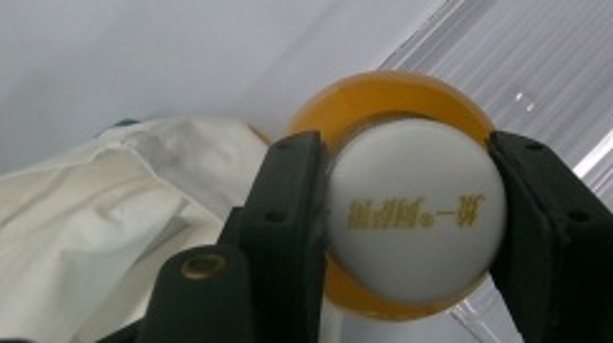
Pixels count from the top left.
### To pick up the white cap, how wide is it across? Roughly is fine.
3cm

